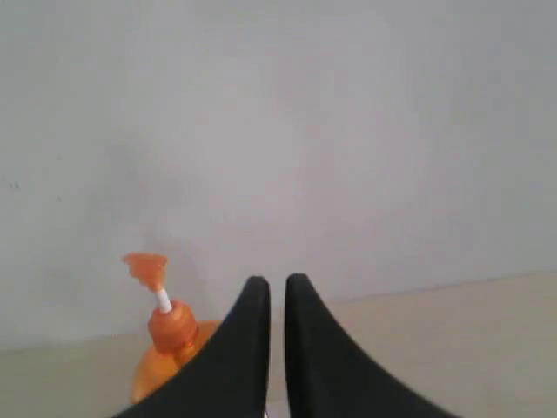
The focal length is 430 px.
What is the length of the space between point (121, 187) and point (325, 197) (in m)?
0.309

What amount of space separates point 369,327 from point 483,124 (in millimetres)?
331

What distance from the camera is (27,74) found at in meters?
0.608

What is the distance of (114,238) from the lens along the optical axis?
0.688 metres

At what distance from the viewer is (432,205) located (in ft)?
2.042

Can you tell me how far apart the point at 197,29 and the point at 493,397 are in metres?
0.563

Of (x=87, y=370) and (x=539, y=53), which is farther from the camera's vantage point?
(x=87, y=370)

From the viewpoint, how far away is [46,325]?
0.761 m

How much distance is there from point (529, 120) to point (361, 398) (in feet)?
2.003

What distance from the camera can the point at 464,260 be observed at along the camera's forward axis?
64.9cm

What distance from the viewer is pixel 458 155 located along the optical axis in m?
0.594

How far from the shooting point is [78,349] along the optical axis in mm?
771

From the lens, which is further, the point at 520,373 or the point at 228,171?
the point at 228,171

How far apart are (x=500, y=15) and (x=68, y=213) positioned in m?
0.670

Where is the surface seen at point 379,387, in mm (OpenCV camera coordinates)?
(16, 31, 69)

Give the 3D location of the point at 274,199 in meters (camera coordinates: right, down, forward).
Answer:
(-0.004, 0.013, 0.638)

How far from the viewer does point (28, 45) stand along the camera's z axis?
23.42 inches

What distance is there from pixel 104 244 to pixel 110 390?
0.223m

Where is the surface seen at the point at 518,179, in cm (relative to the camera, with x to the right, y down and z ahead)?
(33.4, -1.6, 60.0)

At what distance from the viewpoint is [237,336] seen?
84mm

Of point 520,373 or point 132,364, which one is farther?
point 132,364
